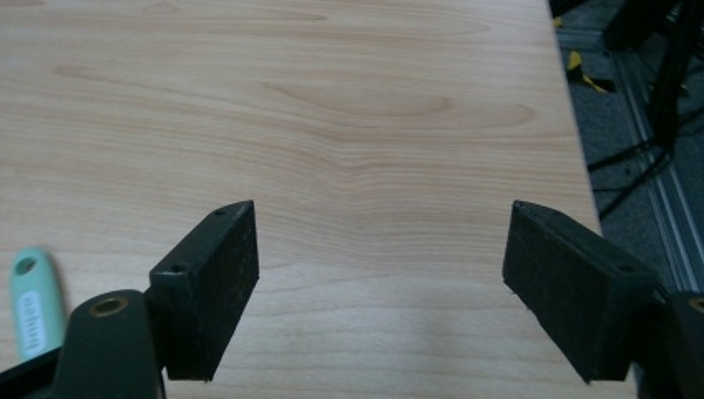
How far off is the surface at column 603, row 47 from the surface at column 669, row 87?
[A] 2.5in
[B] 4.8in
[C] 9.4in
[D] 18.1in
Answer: C
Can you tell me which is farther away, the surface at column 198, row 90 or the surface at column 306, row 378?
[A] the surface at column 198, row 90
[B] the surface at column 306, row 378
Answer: A
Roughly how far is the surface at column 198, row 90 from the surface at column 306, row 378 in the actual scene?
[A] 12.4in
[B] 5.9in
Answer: B
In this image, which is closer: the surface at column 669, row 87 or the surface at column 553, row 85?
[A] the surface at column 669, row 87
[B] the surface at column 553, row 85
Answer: B
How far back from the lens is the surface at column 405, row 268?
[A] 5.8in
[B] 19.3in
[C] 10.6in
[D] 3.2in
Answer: A
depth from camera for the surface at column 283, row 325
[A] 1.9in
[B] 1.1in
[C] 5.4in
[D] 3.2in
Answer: C
